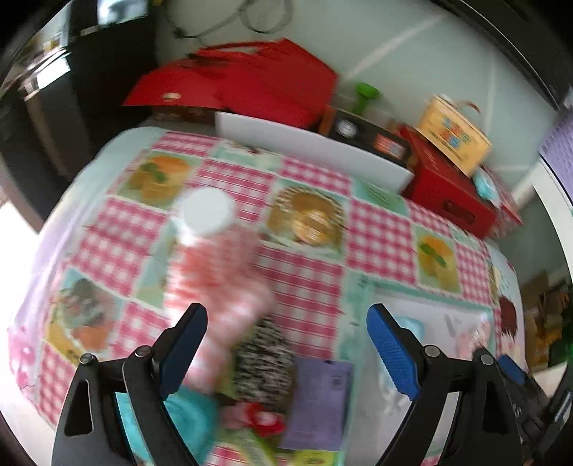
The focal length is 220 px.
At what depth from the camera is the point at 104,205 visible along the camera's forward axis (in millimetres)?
251

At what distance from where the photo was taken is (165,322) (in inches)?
8.20

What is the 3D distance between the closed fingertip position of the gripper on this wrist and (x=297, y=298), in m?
0.125

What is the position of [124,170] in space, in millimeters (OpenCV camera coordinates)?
(-281, -133, 291)

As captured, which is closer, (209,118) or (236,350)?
(236,350)

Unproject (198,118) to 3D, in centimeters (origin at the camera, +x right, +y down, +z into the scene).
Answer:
(-24.1, -35.7, 50.1)

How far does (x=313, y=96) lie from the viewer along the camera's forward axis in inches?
13.85

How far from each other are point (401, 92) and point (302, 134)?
1.335 ft

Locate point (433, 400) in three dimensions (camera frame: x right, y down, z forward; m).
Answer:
(0.046, 0.047, 0.043)

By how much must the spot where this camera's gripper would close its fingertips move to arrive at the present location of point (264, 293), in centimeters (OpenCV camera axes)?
(-2.1, 1.3, 8.8)

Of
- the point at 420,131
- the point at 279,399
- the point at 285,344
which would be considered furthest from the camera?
the point at 420,131

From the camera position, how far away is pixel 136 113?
1.484 feet

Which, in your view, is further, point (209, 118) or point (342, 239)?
point (209, 118)

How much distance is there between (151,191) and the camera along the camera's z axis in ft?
0.924

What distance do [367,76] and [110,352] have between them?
0.809m

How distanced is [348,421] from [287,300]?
15.5cm

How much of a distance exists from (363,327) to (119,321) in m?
0.295

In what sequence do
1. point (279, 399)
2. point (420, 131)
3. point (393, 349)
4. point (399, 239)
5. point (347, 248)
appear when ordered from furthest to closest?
point (420, 131) → point (399, 239) → point (347, 248) → point (279, 399) → point (393, 349)

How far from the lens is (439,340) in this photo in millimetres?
246

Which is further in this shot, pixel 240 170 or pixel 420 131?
pixel 420 131

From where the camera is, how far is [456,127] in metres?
0.384

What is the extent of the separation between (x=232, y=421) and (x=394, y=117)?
2.557ft

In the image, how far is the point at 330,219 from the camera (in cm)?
31.6

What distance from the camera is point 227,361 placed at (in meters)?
0.163

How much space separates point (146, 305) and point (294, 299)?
17.7cm

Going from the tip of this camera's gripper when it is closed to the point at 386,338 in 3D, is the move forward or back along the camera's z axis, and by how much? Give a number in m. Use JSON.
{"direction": "back", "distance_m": 0.045}

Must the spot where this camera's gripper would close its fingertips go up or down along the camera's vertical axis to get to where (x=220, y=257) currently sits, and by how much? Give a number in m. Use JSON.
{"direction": "up", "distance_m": 0.025}
